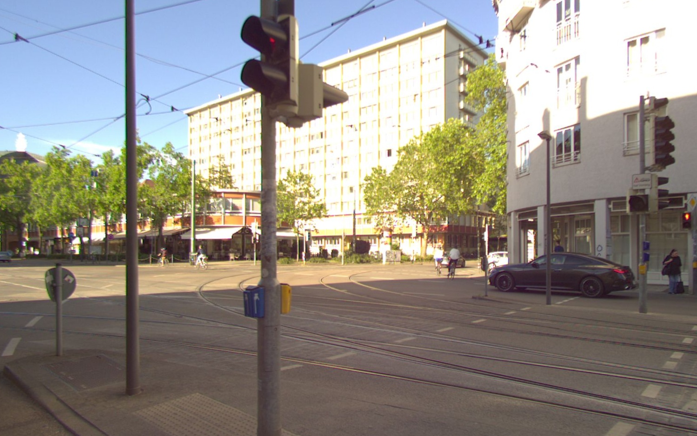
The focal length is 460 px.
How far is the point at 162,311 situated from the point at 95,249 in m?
71.7

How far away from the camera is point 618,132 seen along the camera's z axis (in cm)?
1727

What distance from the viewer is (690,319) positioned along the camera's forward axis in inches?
396

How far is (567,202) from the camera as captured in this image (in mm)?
18984

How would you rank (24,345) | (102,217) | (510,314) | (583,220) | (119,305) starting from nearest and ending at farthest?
(24,345)
(510,314)
(119,305)
(583,220)
(102,217)

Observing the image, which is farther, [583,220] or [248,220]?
[248,220]

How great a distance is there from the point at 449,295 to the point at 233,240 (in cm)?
4017

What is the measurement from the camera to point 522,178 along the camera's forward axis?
2233 centimetres

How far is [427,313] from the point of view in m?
12.2

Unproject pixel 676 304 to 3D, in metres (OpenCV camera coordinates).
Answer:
(9.79, 2.51, 13.21)

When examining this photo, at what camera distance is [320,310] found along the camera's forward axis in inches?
552

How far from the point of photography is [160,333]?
34.8 feet

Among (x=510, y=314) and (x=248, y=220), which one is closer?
(x=510, y=314)

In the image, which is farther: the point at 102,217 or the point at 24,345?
the point at 102,217

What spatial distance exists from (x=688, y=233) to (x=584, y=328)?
1268 cm

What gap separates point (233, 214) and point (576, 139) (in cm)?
4235

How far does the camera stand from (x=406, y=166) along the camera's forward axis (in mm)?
55968

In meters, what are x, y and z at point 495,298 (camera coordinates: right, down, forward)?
(5.29, 2.79, 16.23)

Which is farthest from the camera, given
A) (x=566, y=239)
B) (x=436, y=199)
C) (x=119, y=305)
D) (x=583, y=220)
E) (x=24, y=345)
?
(x=436, y=199)

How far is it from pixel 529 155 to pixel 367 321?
14120 mm

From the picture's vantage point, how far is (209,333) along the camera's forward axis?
406 inches

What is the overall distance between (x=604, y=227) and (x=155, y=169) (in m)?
54.8

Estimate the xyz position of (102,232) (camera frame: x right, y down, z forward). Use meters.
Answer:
(-38.98, 2.34, 76.44)
